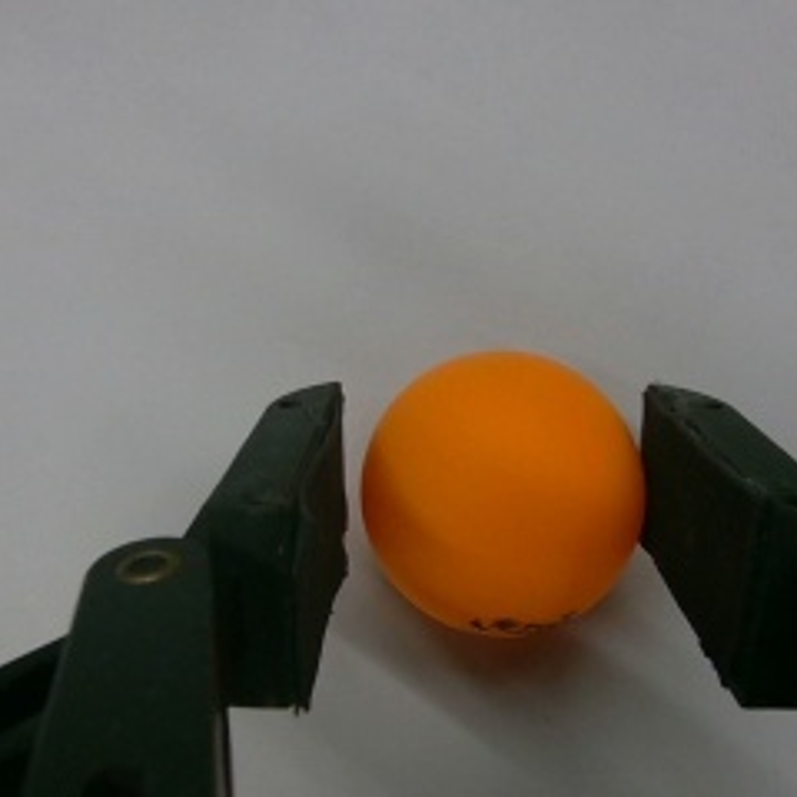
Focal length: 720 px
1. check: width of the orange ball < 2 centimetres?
No
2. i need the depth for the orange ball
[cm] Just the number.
8.4
